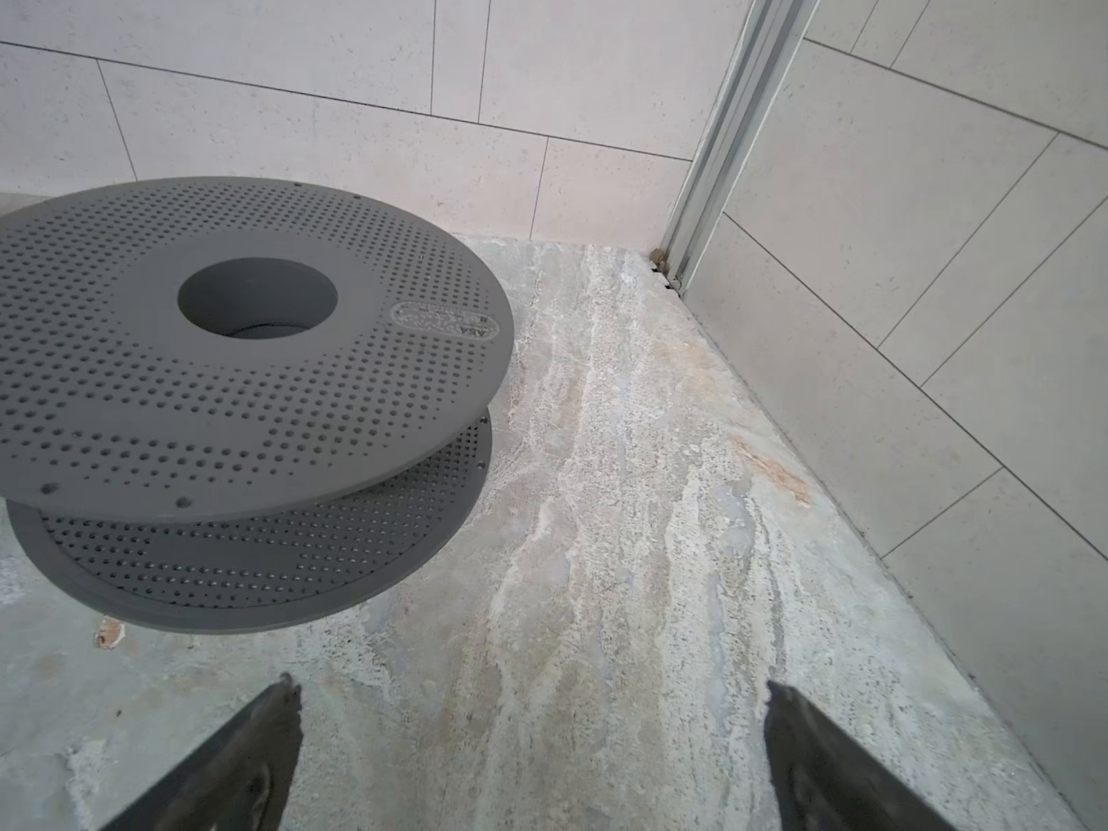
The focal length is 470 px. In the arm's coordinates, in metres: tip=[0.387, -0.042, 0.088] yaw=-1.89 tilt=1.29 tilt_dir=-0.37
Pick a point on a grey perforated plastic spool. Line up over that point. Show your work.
Grey perforated plastic spool: at (267, 573)
Going straight down, the gripper lands at: (478, 808)
Offset right in the image ≈ -0.086 m
Offset up in the image ≈ 0.065 m
Image right, in the arm's axes = (cos(yaw), sin(yaw)) = (cos(-1.89), sin(-1.89)) = (-0.314, -0.949)
Image up, in the arm's axes = (-sin(yaw), cos(yaw)) = (0.949, -0.314)
Move = offset right × image right + offset up × image up = -0.086 × (-0.314, -0.949) + 0.065 × (0.949, -0.314) = (0.089, 0.061) m
New position = tip + move = (0.387, -0.042) + (0.089, 0.061) = (0.476, 0.019) m
Distance to move = √(0.089² + 0.061²) = 0.108 m
Lined up already (within 0.02 m)? 0.108 ≥ 0.02, so no
